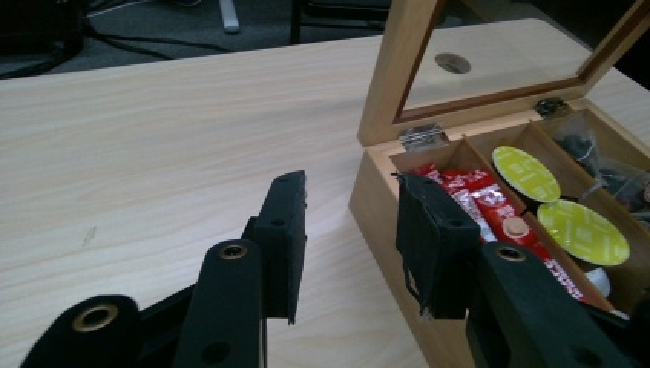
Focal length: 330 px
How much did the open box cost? The photo can't tell me what the box cost.
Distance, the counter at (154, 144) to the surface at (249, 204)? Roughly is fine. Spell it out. One hundred fourteen millimetres.
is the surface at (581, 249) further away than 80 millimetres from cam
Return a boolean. True
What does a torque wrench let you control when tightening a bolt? It lets you control how much twisting force is applied to the bolt.
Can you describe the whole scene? Two dark gripper fingers reach in from the bottom of the view, over a light wood-grain table. On the right is an open wooden box with a clear-paned lid and compartments holding red packets, two round items with yellow-green tops and some clear wrapped items. Behind the table, dark cables lie on the floor.
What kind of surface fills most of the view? It is a pale tabletop with a light wood-grain look.
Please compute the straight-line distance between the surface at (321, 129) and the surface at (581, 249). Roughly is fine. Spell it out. Two hundred thirty-eight millimetres.
